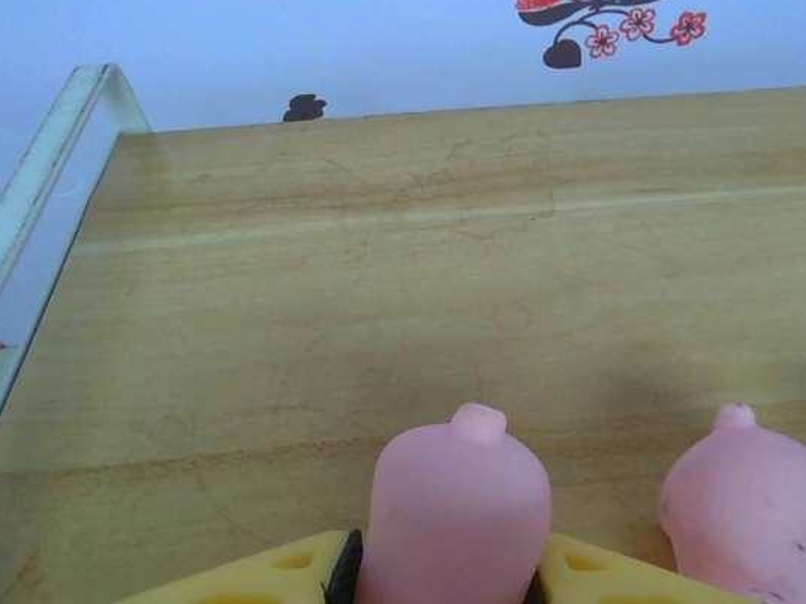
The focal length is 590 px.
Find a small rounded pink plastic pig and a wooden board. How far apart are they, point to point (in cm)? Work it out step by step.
Small rounded pink plastic pig: at (460, 511), depth: about 6.9 cm
Wooden board: at (285, 296), depth: about 15.4 cm
Gap across the image: about 5.2 cm
Depth gap = 15.4 - 6.9 = 8.5 cm
Straight-line distance = sqrt(gap across the image^2 + depth gap^2) = sqrt(5.2^2 + 8.5^2) = 10.0 cm
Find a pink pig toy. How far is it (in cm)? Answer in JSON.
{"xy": [764, 526], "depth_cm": 9.0}
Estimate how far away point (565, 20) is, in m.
0.356
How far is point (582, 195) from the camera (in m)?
0.174
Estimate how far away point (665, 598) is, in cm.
7.0
